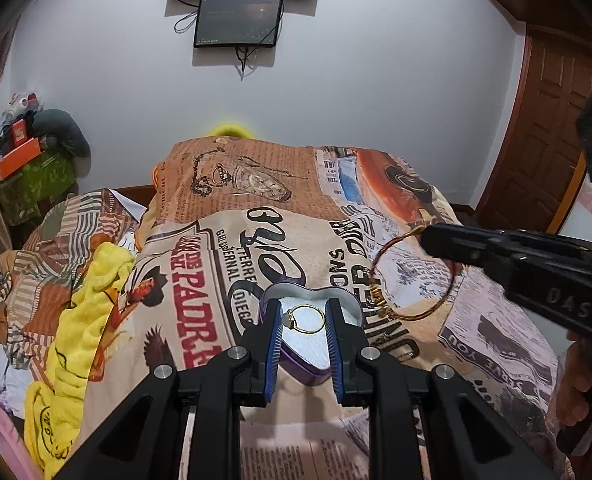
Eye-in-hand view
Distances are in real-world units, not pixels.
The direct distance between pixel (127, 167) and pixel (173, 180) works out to 105.6 cm.
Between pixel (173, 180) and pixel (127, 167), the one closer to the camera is pixel (173, 180).
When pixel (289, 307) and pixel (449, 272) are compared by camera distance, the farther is pixel (449, 272).
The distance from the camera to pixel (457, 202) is 185.9 cm.
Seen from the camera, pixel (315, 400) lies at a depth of 17.6 cm.
